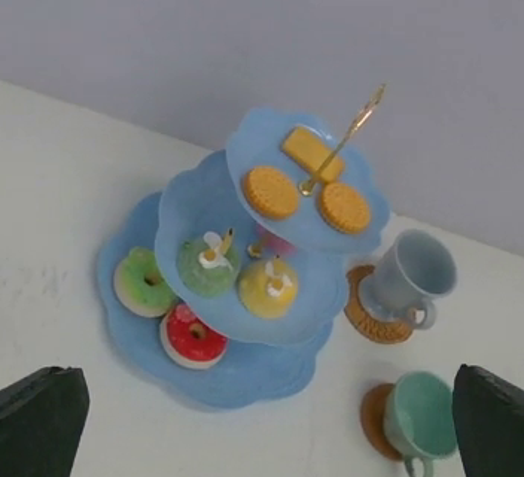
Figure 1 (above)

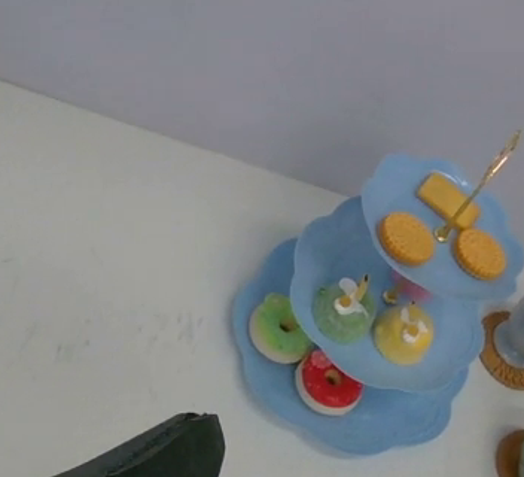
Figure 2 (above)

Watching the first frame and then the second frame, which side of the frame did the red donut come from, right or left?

Left

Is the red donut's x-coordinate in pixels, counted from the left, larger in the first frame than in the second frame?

No

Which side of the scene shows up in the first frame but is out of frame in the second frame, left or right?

Right

